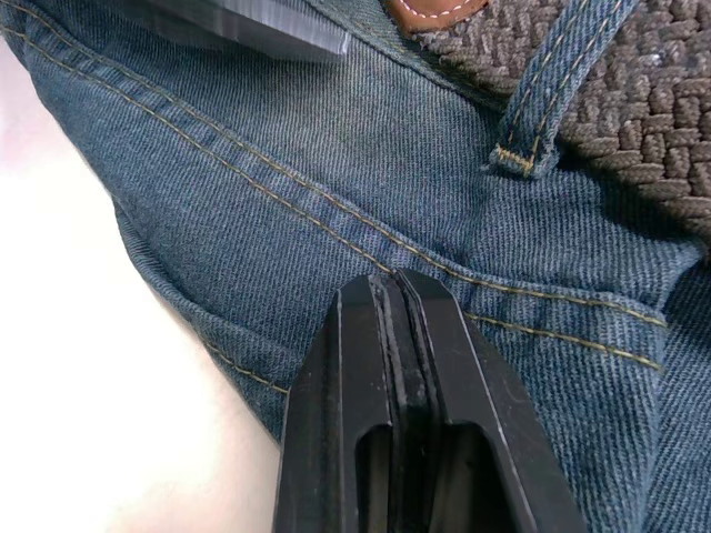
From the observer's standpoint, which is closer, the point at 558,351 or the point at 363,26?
the point at 558,351

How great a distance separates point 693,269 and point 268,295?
0.299 ft

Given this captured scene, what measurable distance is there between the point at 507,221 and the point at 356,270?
0.04 meters

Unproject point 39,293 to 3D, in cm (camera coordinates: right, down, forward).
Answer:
(-8.5, 0.8, 11.8)

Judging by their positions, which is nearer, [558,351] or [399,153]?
[558,351]

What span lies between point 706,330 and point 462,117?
70 millimetres

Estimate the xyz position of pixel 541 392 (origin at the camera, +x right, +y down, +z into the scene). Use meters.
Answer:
(0.036, 0.025, 0.082)

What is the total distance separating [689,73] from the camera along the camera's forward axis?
0.282 feet

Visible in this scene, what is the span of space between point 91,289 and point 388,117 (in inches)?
3.59

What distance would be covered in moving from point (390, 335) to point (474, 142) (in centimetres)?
6.2

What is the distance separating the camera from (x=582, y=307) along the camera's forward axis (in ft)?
0.27

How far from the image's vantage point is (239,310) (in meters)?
0.10

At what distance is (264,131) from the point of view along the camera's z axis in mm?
116

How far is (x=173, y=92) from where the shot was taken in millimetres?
122

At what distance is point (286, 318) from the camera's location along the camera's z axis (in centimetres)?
10.1

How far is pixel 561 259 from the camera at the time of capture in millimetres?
91

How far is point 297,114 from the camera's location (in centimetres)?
11.6

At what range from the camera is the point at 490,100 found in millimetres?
106

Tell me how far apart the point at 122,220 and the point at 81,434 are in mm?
55

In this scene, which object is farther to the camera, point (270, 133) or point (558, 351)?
point (270, 133)

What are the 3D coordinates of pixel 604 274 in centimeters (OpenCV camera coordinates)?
(5.0, 0.2, 8.7)
